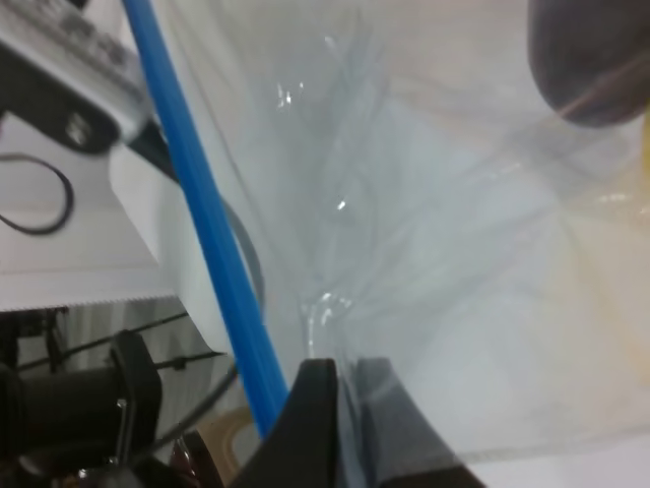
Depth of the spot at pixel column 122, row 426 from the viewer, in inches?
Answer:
It's about 24 inches away.
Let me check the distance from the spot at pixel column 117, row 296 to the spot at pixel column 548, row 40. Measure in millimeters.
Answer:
Approximately 1311 millimeters.
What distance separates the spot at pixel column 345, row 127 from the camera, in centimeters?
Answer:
Looks like 39 centimeters.
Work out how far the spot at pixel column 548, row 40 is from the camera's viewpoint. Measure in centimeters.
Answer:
The camera is 26 centimeters from the spot at pixel column 548, row 40.
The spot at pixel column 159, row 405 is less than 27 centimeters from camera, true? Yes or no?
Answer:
no
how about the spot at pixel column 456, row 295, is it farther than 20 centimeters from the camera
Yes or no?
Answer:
yes
